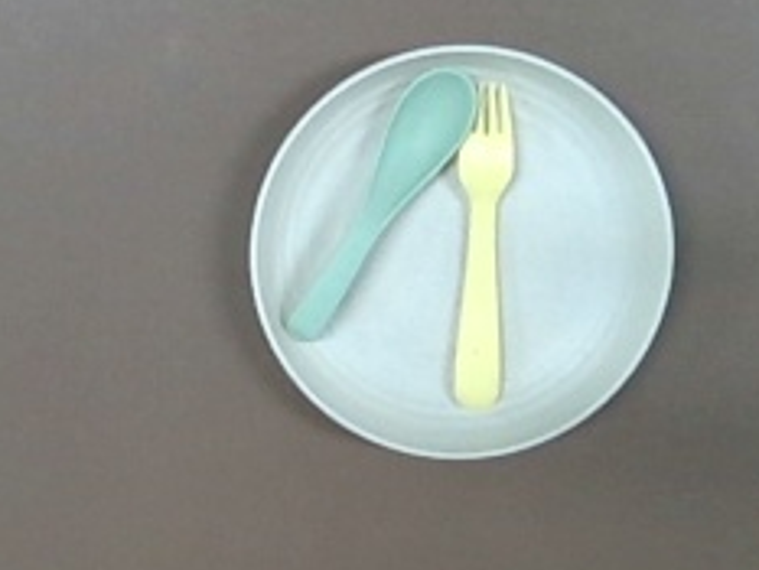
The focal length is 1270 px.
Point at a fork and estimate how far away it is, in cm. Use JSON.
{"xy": [486, 151], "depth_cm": 60.5}
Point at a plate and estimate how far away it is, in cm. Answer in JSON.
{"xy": [581, 216], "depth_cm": 61.5}
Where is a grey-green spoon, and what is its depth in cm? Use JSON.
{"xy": [431, 122], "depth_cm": 60.1}
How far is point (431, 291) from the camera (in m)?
0.62
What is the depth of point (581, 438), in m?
0.64
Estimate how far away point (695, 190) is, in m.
0.61
